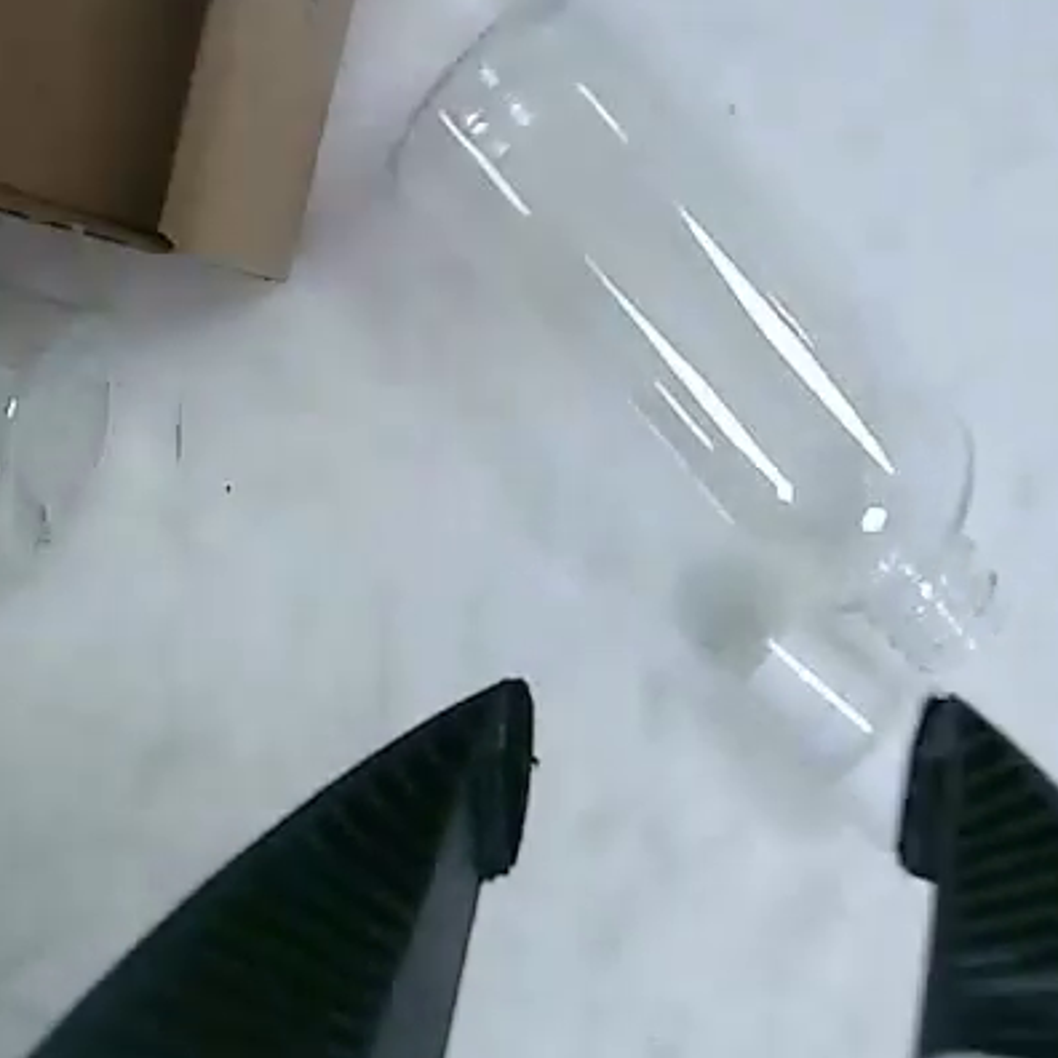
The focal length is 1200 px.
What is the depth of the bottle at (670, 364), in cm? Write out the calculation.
Real size ≈ 12.9 cm
Edge pixels: (434, 88), (932, 671)
Apparent size = √((932 − 434)² + (671 − 88)²) = 767 px
Distance = focal length × real size ÷ apparent size = 1200 × 12.9 ÷ 767 = 20.2 cm
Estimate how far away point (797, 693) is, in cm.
21.4
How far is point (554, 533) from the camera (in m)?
0.208
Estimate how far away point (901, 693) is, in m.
0.214
